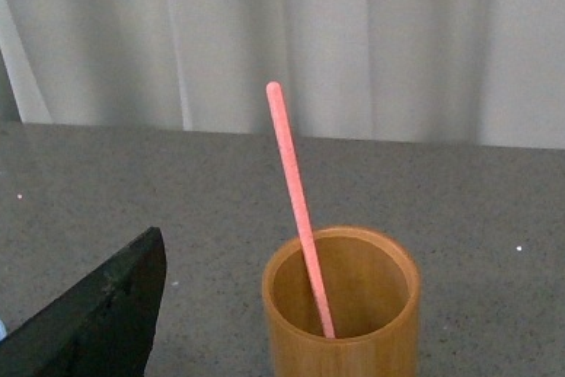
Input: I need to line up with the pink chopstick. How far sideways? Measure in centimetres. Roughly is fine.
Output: left 4 centimetres
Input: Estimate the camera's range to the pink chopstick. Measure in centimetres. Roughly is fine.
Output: 30 centimetres
